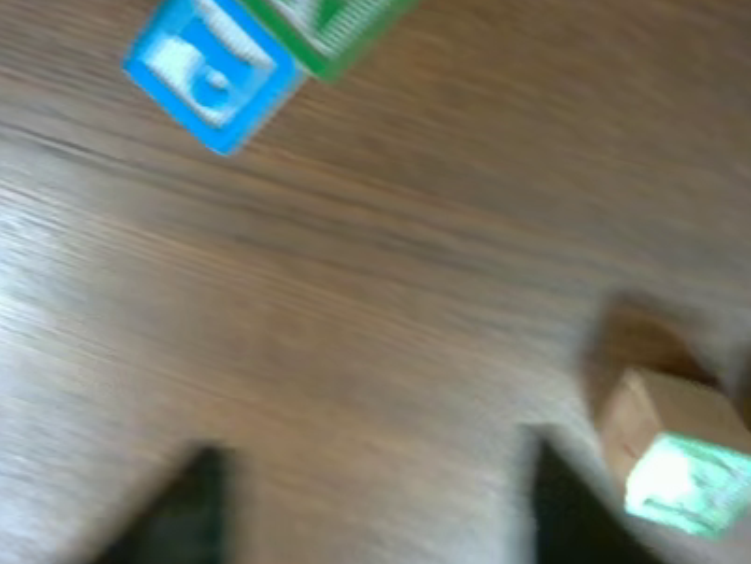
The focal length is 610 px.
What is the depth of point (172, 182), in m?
0.180
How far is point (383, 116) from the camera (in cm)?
16.4
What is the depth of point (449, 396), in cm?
20.0
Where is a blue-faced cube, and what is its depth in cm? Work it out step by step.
Pixel: (208, 62)
Opposite edges: (157, 13), (267, 117)
Span in the image = √((267 − 157)² + (117 − 13)²) = 151 px
Real span ≈ 3.2 cm
Depth = focal length × real span / span in the image = 610 × 3.2 / 151 = 12.9 cm
